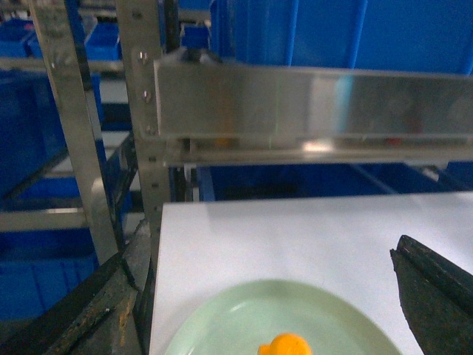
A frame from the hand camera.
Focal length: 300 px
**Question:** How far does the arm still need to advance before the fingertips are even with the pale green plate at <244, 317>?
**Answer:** roughly 8.5 centimetres

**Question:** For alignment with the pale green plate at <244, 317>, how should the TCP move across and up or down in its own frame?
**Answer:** left: 0.7 centimetres, then down: 15.7 centimetres

